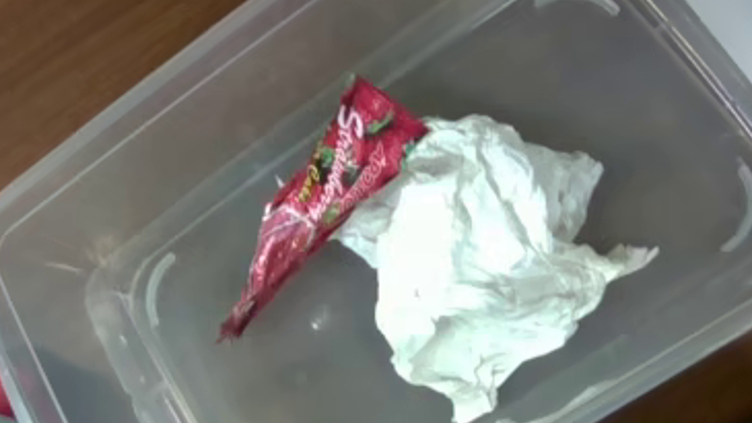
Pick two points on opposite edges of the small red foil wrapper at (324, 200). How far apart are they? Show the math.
Physical span ≈ 13.3 cm
Edges: (231, 337), (393, 101)
Apparent span = √((393 - 231)² + (337 - 101)²) = 286 px
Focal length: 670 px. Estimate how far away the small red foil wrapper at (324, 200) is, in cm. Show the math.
Distance from the camera = focal length × physical span / apparent span = 670 × 13.3 / 286 = 31.2 cm
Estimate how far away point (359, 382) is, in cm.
32.2
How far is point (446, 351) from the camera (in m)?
0.296
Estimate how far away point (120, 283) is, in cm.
35.1
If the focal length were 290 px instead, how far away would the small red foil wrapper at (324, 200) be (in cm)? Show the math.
Distance from the camera = focal length × physical span / apparent span = 290 × 13.3 / 286 = 13.5 cm
